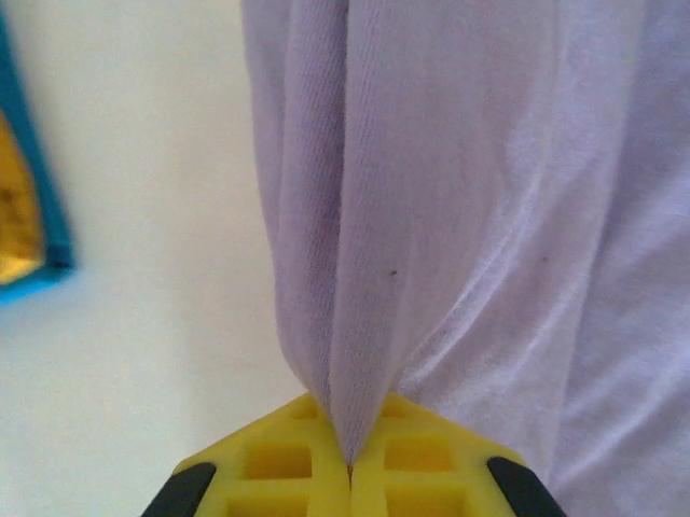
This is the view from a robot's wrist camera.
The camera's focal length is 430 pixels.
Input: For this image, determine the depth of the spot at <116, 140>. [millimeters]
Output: 213 mm
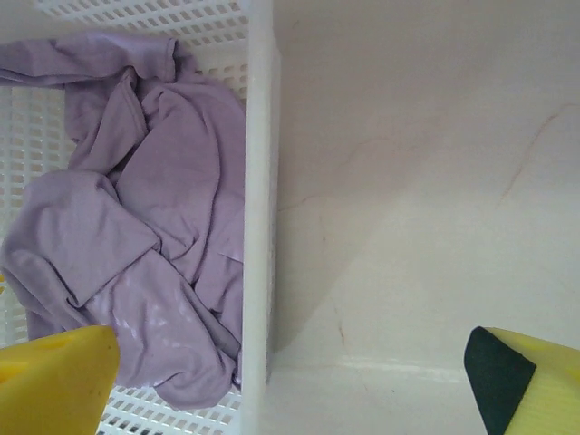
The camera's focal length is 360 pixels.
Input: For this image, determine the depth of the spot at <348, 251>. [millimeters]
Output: 272 mm
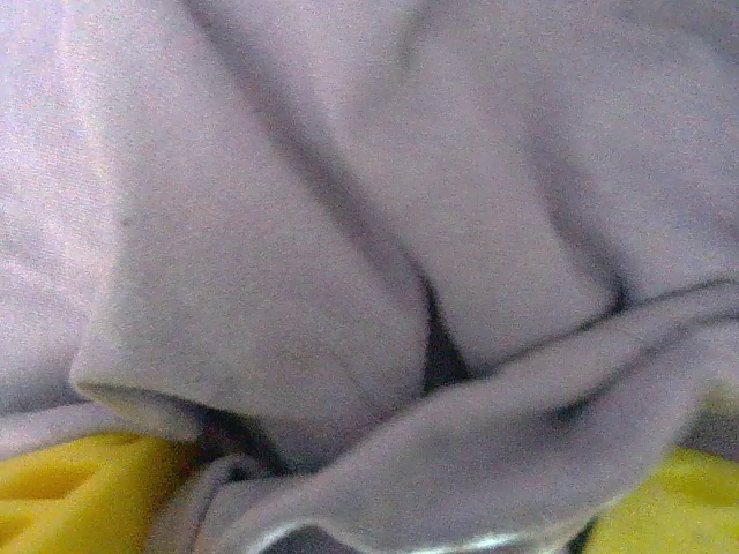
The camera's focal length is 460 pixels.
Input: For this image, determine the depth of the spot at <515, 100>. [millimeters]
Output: 79 mm
